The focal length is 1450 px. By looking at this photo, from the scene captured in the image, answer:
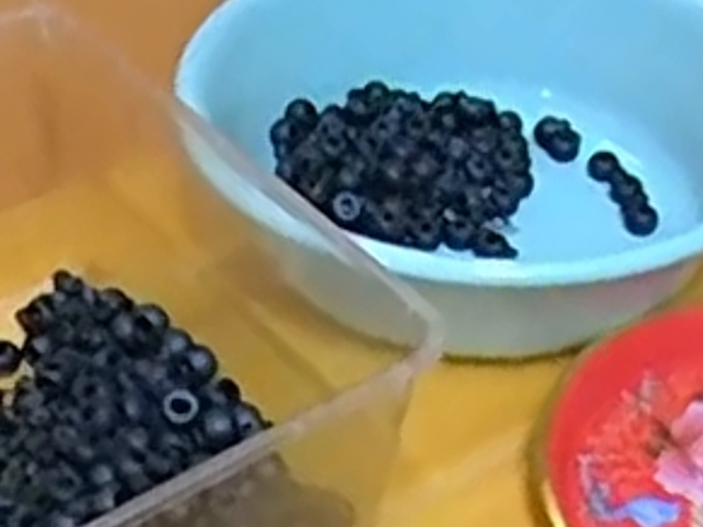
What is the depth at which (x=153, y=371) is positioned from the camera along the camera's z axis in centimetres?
63.9

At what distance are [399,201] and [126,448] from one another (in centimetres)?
21.9

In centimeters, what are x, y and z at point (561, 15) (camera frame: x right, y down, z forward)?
(11.5, -13.6, 79.7)

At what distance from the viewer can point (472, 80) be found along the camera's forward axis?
81.9cm

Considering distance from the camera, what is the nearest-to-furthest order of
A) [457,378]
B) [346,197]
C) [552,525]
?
[552,525], [457,378], [346,197]

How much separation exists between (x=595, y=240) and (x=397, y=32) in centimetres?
16.3

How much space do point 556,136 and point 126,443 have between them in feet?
1.075

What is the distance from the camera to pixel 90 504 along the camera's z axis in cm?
57.9

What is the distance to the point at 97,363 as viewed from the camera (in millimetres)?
654

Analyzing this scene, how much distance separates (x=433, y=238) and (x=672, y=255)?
161 millimetres

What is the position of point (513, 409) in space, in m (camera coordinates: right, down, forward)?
(0.074, 0.067, 0.659)

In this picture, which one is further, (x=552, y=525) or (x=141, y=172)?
(x=141, y=172)

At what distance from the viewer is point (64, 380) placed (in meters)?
0.653

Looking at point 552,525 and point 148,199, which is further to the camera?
point 148,199

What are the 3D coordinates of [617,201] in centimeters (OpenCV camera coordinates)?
(14.3, -3.3, 78.2)

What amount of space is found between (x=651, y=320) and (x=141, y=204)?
0.877 ft

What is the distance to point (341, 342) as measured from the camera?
0.692 metres

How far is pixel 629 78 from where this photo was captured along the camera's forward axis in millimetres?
792

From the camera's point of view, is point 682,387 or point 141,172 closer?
point 682,387

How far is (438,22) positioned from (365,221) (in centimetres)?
13.7

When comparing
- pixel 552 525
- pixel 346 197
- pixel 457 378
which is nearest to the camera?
pixel 552 525

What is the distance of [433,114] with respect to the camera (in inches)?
31.82

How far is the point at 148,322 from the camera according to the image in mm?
652
